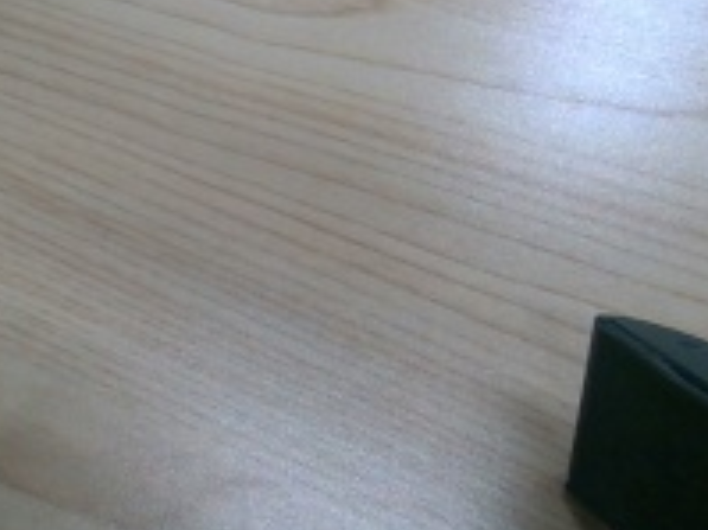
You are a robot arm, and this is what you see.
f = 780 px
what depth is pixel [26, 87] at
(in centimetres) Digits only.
13.2

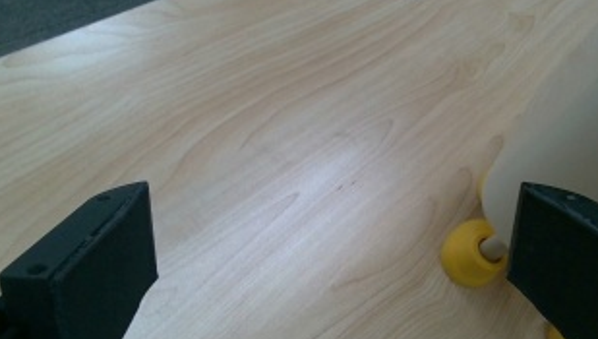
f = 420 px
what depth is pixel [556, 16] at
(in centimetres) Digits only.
43.3

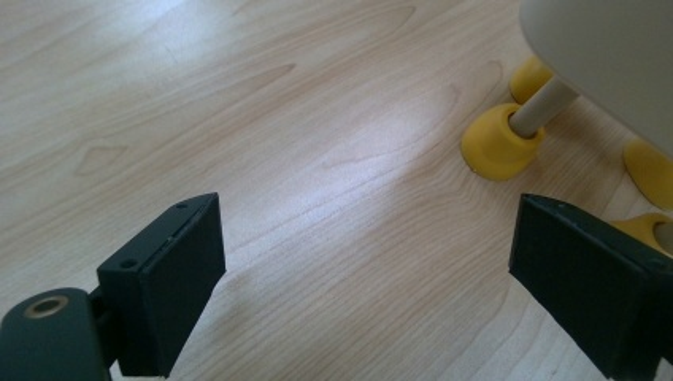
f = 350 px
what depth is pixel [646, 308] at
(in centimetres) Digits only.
6.1

